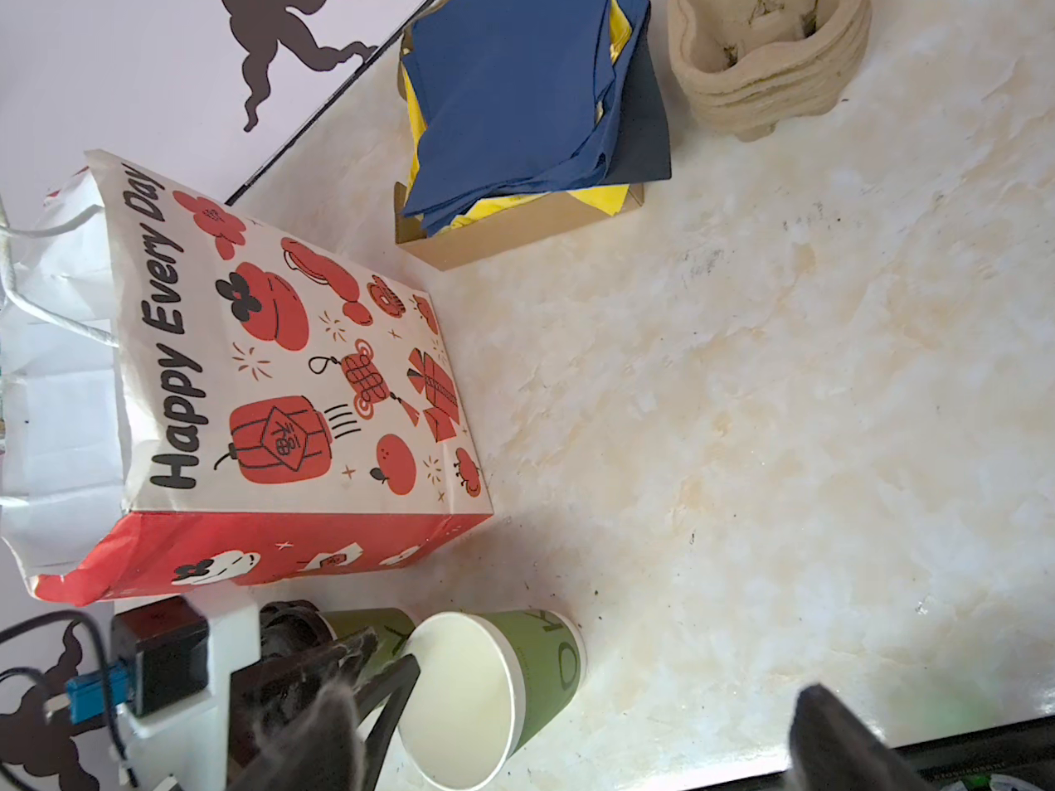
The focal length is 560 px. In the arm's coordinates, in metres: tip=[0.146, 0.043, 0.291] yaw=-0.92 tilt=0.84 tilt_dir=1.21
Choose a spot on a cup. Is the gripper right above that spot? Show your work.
Cup: at (478, 698)
Spot straight below the gripper: (809, 585)
Gap right in the image ≈ -0.172 m
Gap up in the image ≈ -0.059 m
Image right, in the arm's axes = (cos(yaw), sin(yaw)) = (cos(-0.92), sin(-0.92)) = (0.606, -0.796)
Image up, in the arm's axes = (-sin(yaw), cos(yaw)) = (0.796, 0.606)
Move = gap right × image right + gap up × image up = -0.172 × (0.606, -0.796) + (-0.059) × (0.796, 0.606) = (-0.151, 0.101) m
New position = tip + move = (0.146, 0.043) + (-0.151, 0.101) = (-0.005, 0.144) m
Length of the move = √((-0.151)² + 0.101²) = 0.182 m
Lined up (within 0.02 m)? 0.182 ≥ 0.02, so no
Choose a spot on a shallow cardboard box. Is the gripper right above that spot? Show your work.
Shallow cardboard box: at (551, 214)
Spot straight below the gripper: (809, 585)
Gap right in the image ≈ -0.157 m
Gap up in the image ≈ 0.255 m
Image right, in the arm's axes = (cos(yaw), sin(yaw)) = (cos(-0.92), sin(-0.92)) = (0.606, -0.796)
Image up, in the arm's axes = (-sin(yaw), cos(yaw)) = (0.796, 0.606)
Move = gap right × image right + gap up × image up = -0.157 × (0.606, -0.796) + 0.255 × (0.796, 0.606) = (0.108, 0.280) m
New position = tip + move = (0.146, 0.043) + (0.108, 0.280) = (0.254, 0.323) m
Length of the move = √(0.108² + 0.280²) = 0.300 m
Lined up (within 0.02 m)? 0.300 ≥ 0.02, so no
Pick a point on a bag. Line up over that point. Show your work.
Bag: at (224, 445)
Spot straight below the gripper: (809, 585)
Gap right in the image ≈ -0.222 m
Gap up in the image ≈ 0.068 m
Image right, in the arm's axes = (cos(yaw), sin(yaw)) = (cos(-0.92), sin(-0.92)) = (0.606, -0.796)
Image up, in the arm's axes = (-sin(yaw), cos(yaw)) = (0.796, 0.606)
Move = gap right × image right + gap up × image up = -0.222 × (0.606, -0.796) + 0.068 × (0.796, 0.606) = (-0.080, 0.218) m
New position = tip + move = (0.146, 0.043) + (-0.080, 0.218) = (0.066, 0.261) m
Length of the move = √((-0.080)² + 0.218²) = 0.232 m
Already lined up (within 0.02 m)? 0.232 ≥ 0.02, so no
